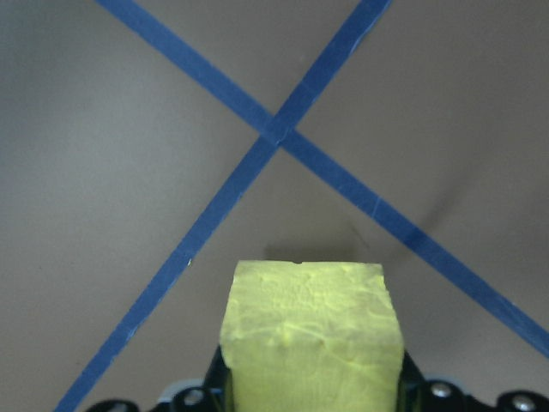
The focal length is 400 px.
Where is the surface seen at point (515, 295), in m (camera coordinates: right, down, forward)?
(0.110, 0.042, 0.182)

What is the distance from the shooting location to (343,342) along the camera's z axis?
0.12 meters

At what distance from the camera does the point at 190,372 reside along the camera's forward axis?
0.21m

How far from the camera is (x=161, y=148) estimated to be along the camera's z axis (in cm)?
18.2

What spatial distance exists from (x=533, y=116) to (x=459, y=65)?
0.04 metres

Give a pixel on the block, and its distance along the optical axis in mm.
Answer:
[310,330], 126 mm

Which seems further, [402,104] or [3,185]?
[3,185]

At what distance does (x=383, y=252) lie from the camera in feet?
0.60

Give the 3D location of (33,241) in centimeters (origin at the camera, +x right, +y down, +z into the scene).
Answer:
(-12.5, 1.8, 20.1)

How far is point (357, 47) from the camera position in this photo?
0.531ft

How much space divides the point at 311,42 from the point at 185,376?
0.18m

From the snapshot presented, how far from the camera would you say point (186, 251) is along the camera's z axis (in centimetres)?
19.4

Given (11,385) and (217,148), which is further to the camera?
(11,385)

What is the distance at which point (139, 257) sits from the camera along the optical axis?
19.7cm

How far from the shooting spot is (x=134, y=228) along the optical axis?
0.19m

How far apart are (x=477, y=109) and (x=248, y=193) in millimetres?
104

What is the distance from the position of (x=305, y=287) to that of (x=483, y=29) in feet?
0.40

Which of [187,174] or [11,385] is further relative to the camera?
[11,385]
